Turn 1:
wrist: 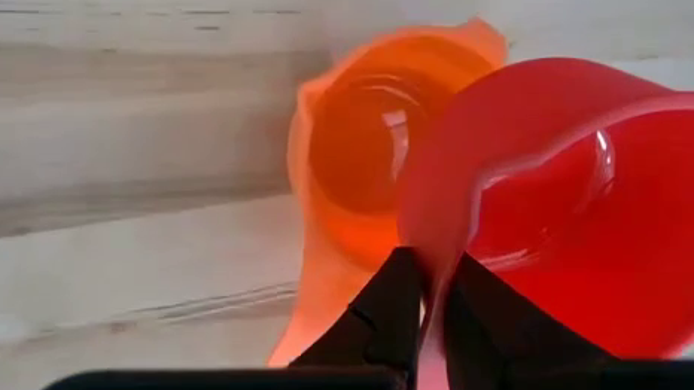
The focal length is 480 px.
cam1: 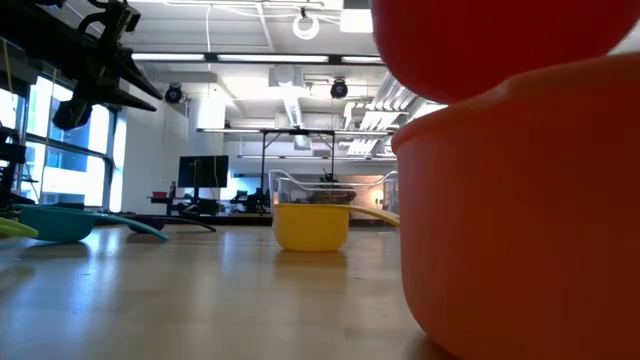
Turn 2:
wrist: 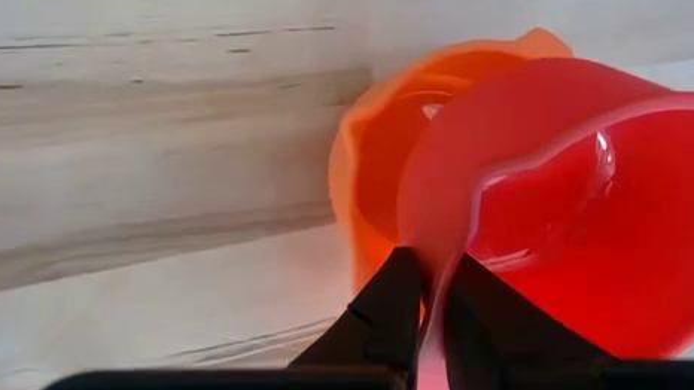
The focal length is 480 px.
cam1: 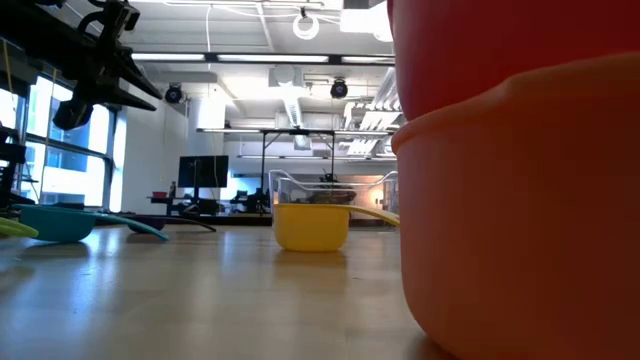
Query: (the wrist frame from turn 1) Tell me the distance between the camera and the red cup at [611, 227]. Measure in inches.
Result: 5.3 in or so.
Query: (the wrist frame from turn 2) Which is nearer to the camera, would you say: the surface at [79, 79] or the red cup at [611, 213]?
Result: The red cup at [611, 213] is closer to the camera.
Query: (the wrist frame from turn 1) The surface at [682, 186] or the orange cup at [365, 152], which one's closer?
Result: Should be the surface at [682, 186].
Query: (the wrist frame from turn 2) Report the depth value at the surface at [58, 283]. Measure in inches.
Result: I'd estimate 6.6 in.
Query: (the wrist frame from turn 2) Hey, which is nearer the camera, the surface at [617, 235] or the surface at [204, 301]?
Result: The surface at [617, 235] is nearer the lens.
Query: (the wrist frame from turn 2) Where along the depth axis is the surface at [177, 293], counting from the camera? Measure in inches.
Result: It's roughly 7.0 in from the lens.
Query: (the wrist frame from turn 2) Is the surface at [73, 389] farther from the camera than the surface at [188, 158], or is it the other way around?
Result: The surface at [188, 158] lies farther out.
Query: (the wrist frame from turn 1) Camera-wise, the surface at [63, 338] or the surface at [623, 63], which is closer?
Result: The nearer one is the surface at [63, 338].
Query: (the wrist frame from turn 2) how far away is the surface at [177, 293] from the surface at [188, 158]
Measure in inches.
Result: Roughly 1.9 in in a straight line.
